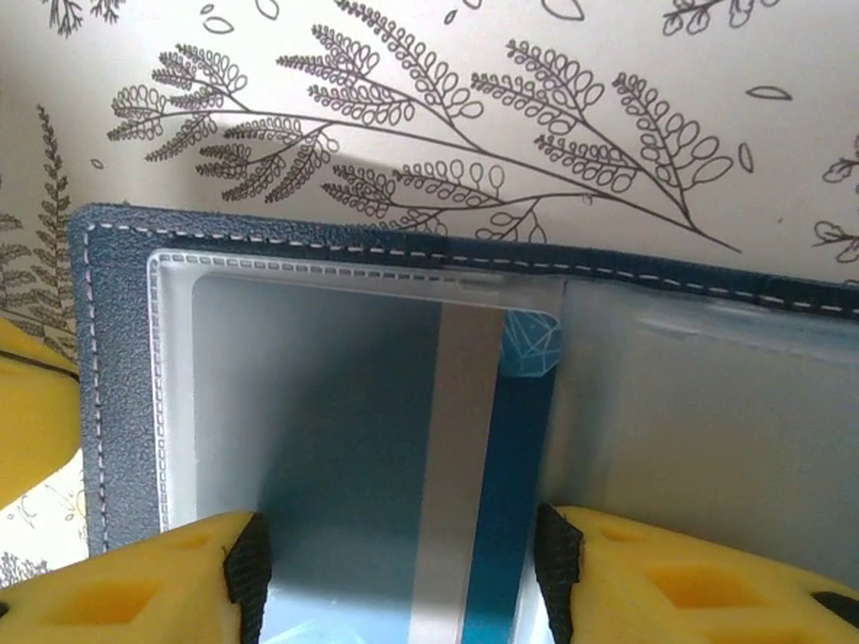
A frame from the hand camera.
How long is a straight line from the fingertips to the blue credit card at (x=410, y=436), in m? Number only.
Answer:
0.020
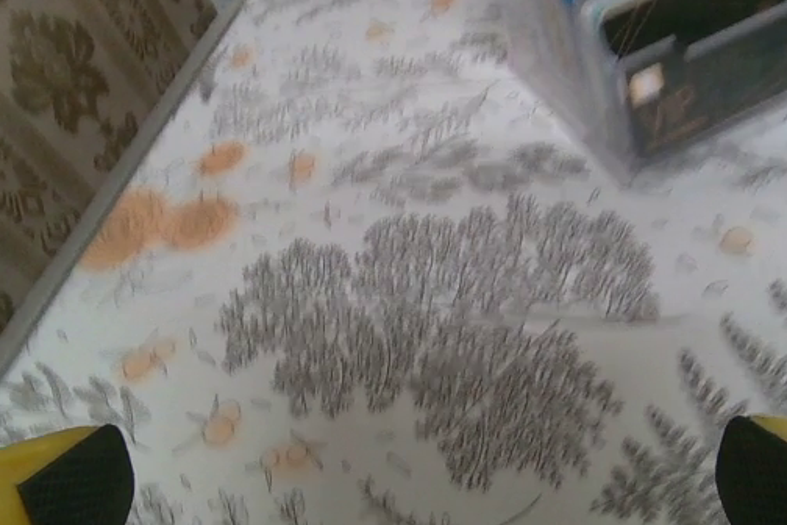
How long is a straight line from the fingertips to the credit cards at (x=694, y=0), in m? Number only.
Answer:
0.182
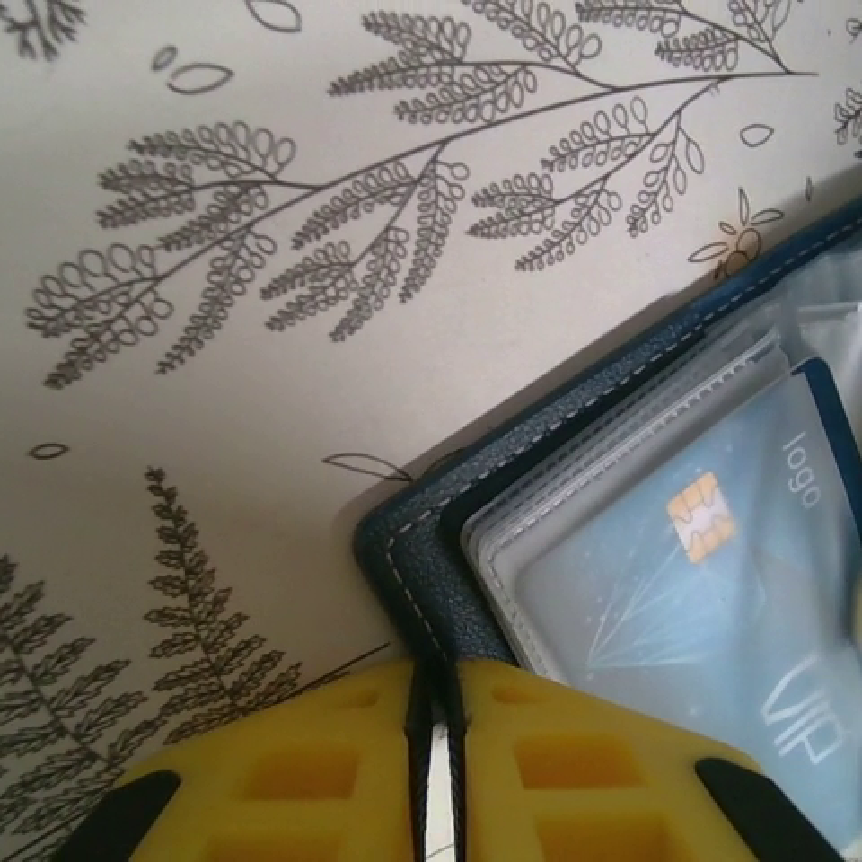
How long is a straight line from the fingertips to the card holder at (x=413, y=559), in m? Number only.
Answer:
0.021
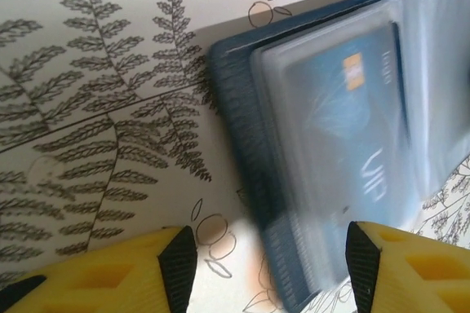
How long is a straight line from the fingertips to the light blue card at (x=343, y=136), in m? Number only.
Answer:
0.040
